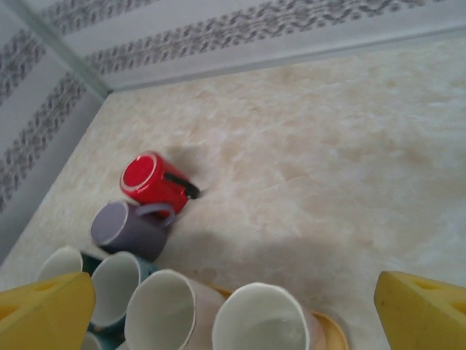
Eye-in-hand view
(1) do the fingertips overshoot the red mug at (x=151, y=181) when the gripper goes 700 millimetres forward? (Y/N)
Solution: Y
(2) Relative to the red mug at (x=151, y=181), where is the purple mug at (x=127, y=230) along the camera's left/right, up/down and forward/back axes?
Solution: 26 millimetres to the left, 68 millimetres down and 27 millimetres back
